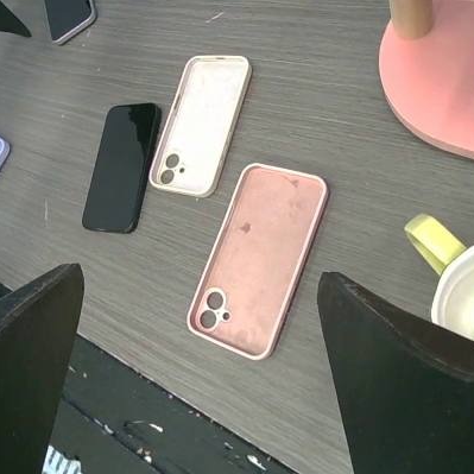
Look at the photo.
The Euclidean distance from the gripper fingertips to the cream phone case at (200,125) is 35.3 cm.
